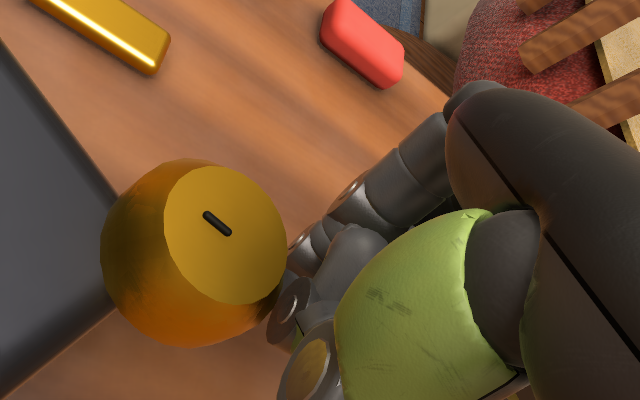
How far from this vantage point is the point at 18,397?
0.159 m

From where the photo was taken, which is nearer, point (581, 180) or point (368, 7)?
point (581, 180)

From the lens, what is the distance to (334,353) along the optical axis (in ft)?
0.355

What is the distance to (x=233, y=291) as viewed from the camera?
131 millimetres

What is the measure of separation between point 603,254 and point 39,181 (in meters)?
0.112

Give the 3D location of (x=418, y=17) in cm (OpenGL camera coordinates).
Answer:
(33.8, 62.5, -206.6)

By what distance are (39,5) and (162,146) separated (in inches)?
2.40

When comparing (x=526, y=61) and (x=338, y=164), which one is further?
(x=526, y=61)

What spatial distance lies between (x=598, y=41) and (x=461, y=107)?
2.875ft

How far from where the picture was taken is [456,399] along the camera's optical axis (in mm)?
93

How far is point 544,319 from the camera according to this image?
0.249ft

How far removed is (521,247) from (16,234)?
99 mm

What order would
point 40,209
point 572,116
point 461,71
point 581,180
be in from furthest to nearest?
point 461,71
point 40,209
point 572,116
point 581,180

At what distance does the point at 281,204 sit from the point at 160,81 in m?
0.067

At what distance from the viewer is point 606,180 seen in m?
0.084

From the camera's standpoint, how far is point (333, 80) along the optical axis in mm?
302

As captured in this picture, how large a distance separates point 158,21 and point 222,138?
5.3cm

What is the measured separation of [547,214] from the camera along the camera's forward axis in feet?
0.281

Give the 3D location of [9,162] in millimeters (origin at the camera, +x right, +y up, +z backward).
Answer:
(-66, 8, -129)

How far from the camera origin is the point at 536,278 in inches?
3.16

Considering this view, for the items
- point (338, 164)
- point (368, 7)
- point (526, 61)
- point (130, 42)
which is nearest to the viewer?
point (130, 42)

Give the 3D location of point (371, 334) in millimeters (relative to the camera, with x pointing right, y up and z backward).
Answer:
(8, -21, -96)

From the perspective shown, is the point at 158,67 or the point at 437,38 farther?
the point at 437,38
